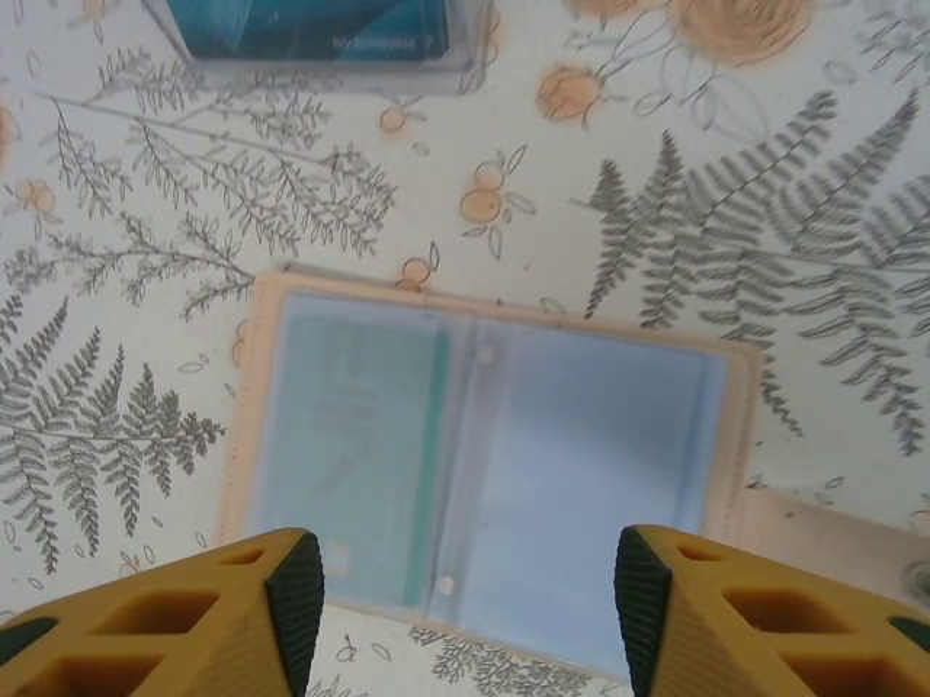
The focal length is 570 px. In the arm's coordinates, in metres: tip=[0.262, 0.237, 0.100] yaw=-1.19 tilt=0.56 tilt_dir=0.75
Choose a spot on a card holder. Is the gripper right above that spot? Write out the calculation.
Card holder: at (467, 450)
Where the gripper would land: (529, 476)
Error right in the image ≈ -0.019 m
Error up in the image ≈ 0.007 m
Image right, in the arm's axes = (cos(yaw), sin(yaw)) = (cos(-1.19), sin(-1.19)) = (0.372, -0.928)
Image up, in the arm's axes = (-sin(yaw), cos(yaw)) = (0.928, 0.372)
Move = error right * image right + error up * image up = -0.019 * (0.372, -0.928) + 0.007 * (0.928, 0.372) = (-0.001, 0.020) m
New position = tip + move = (0.262, 0.237) + (-0.001, 0.020) = (0.261, 0.257) m
Distance to move = sqrt((-0.001)^2 + 0.020^2) = 0.02002 m
Lined up (within 0.02 m)? 0.02002 >= 0.02, so no
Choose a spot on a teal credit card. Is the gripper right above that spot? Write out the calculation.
Teal credit card: at (350, 439)
Where the gripper would land: (529, 476)
Error right in the image ≈ -0.056 m
Error up in the image ≈ 0.011 m
Image right, in the arm's axes = (cos(yaw), sin(yaw)) = (cos(-1.19), sin(-1.19)) = (0.372, -0.928)
Image up, in the arm's axes = (-sin(yaw), cos(yaw)) = (0.928, 0.372)
Move = error right * image right + error up * image up = -0.056 * (0.372, -0.928) + 0.011 * (0.928, 0.372) = (-0.011, 0.056) m
New position = tip + move = (0.262, 0.237) + (-0.011, 0.056) = (0.251, 0.293) m
Distance to move = sqrt((-0.011)^2 + 0.056^2) = 0.057 m
Lined up (within 0.02 m)? 0.057 >= 0.02, so no
